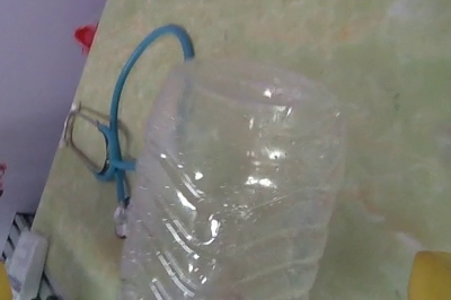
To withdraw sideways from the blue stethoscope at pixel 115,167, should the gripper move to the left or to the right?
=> right
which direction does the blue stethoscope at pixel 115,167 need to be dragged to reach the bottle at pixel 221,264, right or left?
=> right
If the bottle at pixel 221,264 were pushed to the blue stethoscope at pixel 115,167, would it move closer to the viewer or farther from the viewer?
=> farther
